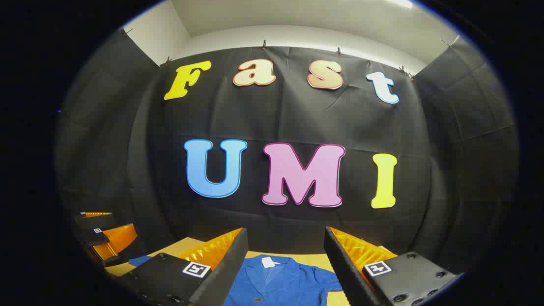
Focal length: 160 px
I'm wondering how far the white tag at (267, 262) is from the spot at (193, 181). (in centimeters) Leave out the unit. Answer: 55.7
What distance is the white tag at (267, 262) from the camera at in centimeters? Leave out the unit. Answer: 53.8
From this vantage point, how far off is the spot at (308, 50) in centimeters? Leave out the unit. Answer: 81.6
